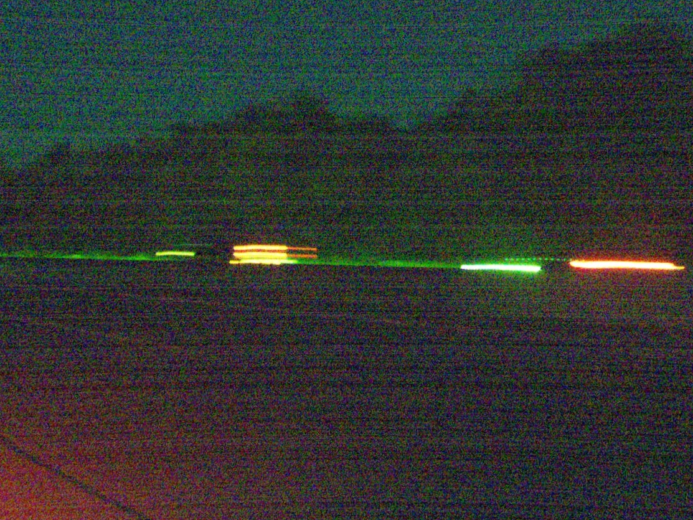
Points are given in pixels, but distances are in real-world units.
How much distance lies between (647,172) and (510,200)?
11185mm

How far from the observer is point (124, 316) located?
1309 centimetres

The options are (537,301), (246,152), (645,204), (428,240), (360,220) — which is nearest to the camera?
(537,301)

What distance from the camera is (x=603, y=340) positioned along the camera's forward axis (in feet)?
28.6

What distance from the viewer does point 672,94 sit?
3093 centimetres

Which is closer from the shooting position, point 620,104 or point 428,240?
point 620,104

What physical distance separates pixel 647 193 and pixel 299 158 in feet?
86.0

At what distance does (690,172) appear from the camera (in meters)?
28.0

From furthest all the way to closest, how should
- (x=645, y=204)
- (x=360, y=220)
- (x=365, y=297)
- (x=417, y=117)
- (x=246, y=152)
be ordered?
(x=417, y=117) → (x=246, y=152) → (x=360, y=220) → (x=645, y=204) → (x=365, y=297)

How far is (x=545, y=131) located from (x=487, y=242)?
268 inches

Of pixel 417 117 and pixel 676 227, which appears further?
pixel 417 117

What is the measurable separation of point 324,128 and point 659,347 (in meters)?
45.0

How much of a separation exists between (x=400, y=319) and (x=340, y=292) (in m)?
3.11

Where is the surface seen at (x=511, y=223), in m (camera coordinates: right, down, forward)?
(9.48, -2.07, 35.57)

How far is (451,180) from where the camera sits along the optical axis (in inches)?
1504

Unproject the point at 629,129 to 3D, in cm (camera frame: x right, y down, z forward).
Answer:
(1439, -642, 3115)

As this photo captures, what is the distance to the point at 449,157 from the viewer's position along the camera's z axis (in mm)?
36950

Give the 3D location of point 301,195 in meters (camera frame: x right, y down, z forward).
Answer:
(-3.63, -5.06, 49.77)

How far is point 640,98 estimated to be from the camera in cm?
3197

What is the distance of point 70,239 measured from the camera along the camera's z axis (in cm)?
7265

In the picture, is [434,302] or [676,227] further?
[676,227]

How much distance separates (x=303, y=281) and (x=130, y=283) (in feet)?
26.0

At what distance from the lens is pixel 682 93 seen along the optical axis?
29.0 m
